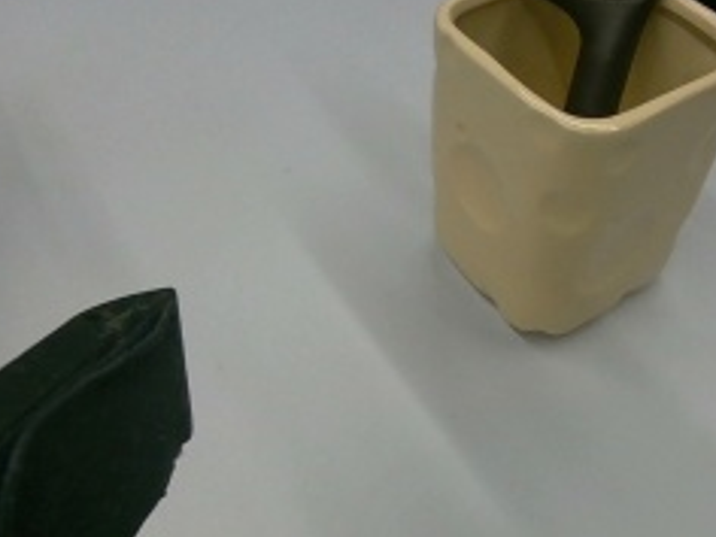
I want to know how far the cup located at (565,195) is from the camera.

It's roughly 7.4 inches from the lens.

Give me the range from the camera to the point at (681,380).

It's 9.4 inches away.

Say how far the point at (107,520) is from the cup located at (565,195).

I'd say 6.0 inches.

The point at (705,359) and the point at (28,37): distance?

16.2 inches

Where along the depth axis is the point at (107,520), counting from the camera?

It's 2.8 inches away.

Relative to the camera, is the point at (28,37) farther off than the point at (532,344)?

Yes

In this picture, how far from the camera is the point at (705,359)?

Roughly 9.5 inches.

